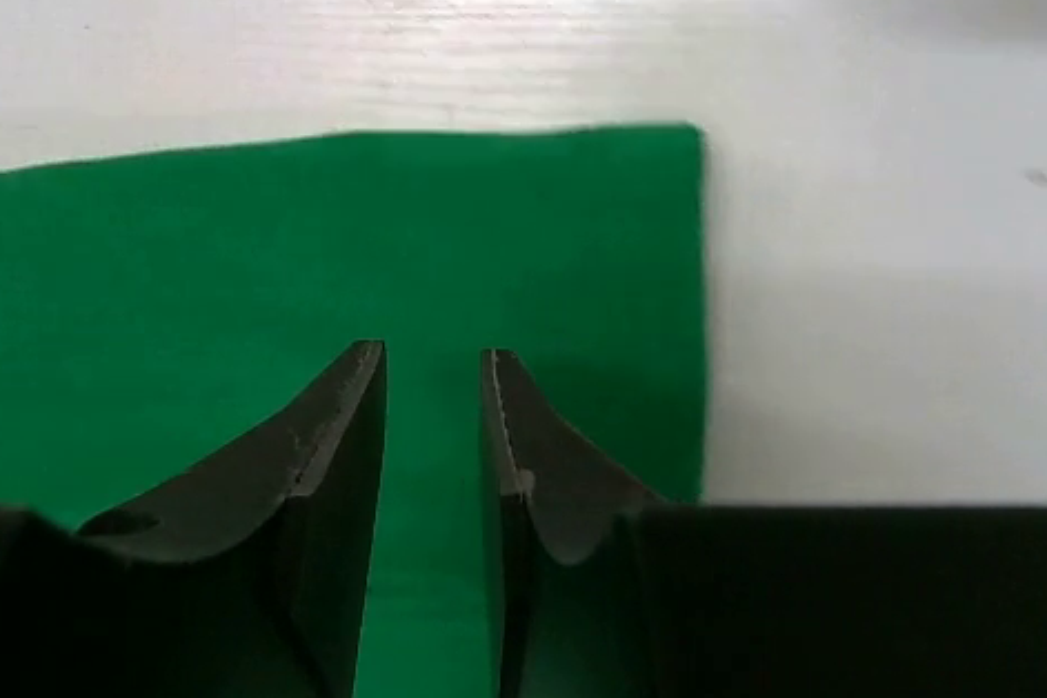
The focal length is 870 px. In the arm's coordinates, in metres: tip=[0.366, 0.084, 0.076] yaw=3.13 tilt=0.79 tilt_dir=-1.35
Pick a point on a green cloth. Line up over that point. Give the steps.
Green cloth: pixel (43, 338)
Going straight down, the gripper lands at: (498, 314)
Error right in the picture ~ -0.127 m
Error up in the picture ~ -0.012 m
Picture right, in the arm's axes = (cos(yaw), sin(yaw)) = (cos(3.13), sin(3.13)) = (-1.000, 0.012)
Picture up, in the arm's axes = (-sin(yaw), cos(yaw)) = (-0.012, -1.000)
Move = error right * picture right + error up * picture up = -0.127 * (-1.000, 0.012) + (-0.012) * (-0.012, -1.000) = (0.127, 0.010) m
New position = tip + move = (0.366, 0.084) + (0.127, 0.010) = (0.493, 0.094) m
Length of the move = sqrt(0.127**2 + 0.010**2) = 0.127 m
Lined up before the move (within 0.02 m)? 0.127 >= 0.02, so no
